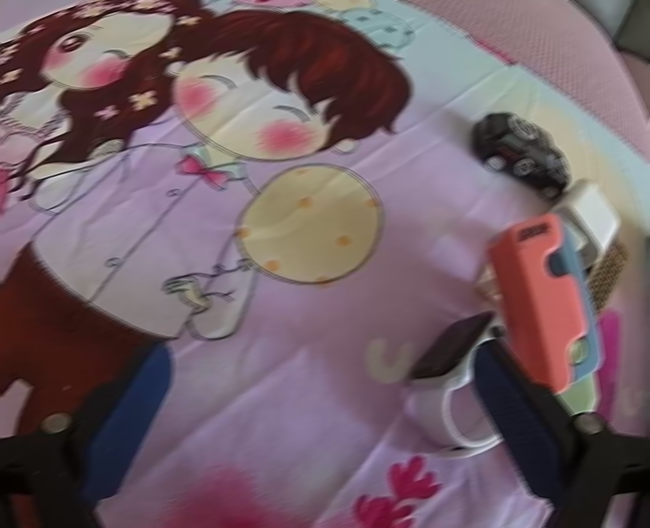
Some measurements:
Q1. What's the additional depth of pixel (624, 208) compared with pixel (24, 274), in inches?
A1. roughly 4.0 inches

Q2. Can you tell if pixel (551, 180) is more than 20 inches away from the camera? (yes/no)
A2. no

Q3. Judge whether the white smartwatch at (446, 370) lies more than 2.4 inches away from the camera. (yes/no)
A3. yes

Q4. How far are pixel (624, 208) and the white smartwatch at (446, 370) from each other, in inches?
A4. roughly 9.0 inches

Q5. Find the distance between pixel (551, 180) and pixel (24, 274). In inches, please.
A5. roughly 11.3 inches

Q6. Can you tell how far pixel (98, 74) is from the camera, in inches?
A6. roughly 6.9 inches

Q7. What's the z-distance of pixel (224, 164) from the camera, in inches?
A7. roughly 6.8 inches

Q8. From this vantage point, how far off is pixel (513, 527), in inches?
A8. roughly 5.0 inches

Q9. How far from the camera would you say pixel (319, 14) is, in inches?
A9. roughly 9.4 inches

